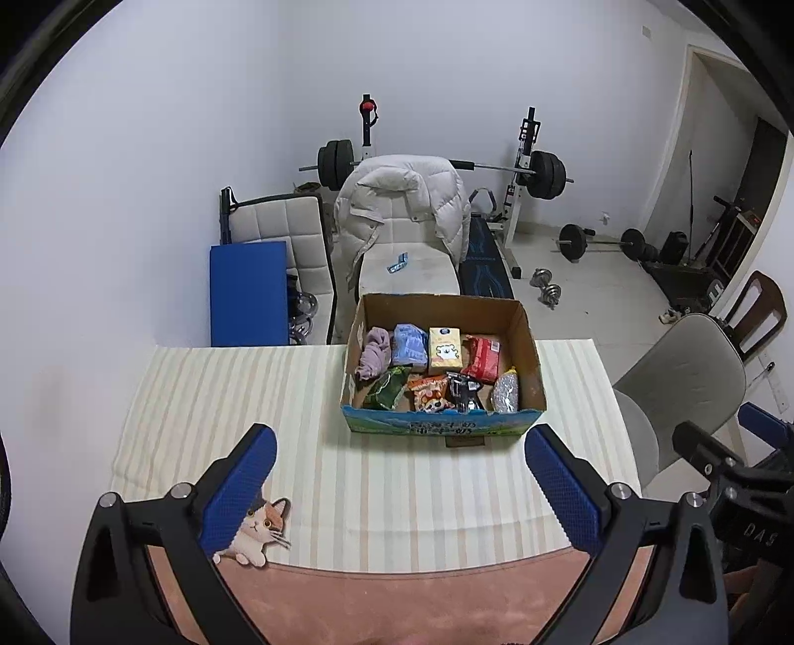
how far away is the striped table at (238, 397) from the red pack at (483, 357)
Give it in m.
0.492

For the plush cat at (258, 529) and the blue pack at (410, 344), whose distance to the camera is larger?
blue pack

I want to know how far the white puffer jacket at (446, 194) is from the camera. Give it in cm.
116.6

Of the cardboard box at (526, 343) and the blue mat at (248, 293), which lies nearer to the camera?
cardboard box

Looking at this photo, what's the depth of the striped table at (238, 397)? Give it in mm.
556

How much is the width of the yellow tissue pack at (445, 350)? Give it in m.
0.063

